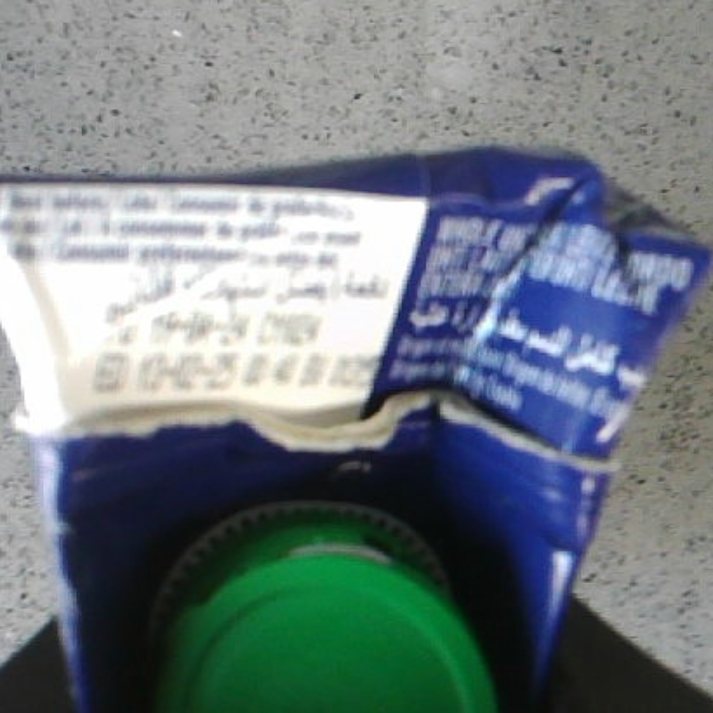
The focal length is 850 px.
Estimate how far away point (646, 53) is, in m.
0.30
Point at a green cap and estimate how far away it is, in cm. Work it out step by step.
Pixel: (326, 689)
Edges: (164, 661), (482, 661)
Span in pixels = 482 − 164 = 318 px
Actual span ≈ 2.8 cm
Distance = focal length × actual span / span in pixels = 850 × 2.8 / 318 = 7.5 cm
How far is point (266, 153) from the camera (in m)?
0.28
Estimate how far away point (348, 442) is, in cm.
8.1
